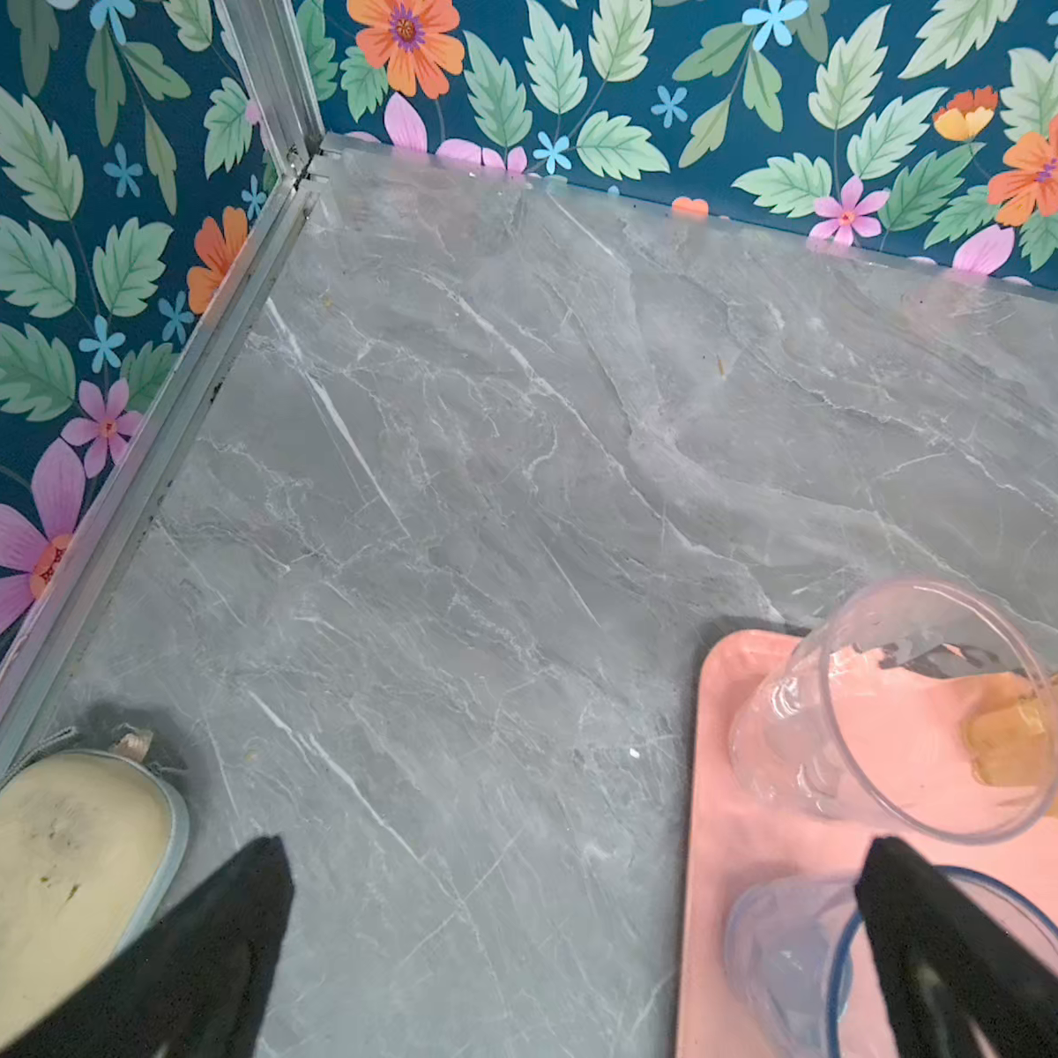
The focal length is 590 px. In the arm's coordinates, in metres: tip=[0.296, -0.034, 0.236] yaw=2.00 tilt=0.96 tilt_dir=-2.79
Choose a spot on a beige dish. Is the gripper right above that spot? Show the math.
Beige dish: at (18, 908)
Going straight down, the gripper lands at: (540, 869)
Error right in the picture ≈ -0.201 m
Error up in the picture ≈ -0.012 m
Picture right, in the arm's axes = (cos(yaw), sin(yaw)) = (cos(2.00), sin(2.00)) = (-0.416, 0.909)
Picture up, in the arm's axes = (-sin(yaw), cos(yaw)) = (-0.909, -0.416)
Move = error right × picture right + error up × picture up = -0.201 × (-0.416, 0.909) + (-0.012) × (-0.909, -0.416) = (0.095, -0.178) m
Goal = tip + move = (0.296, -0.034) + (0.095, -0.178) = (0.391, -0.212) m
Distance to move = √(0.095² + (-0.178)²) = 0.202 m
Lined up (within 0.02 m)? 0.202 ≥ 0.02, so no
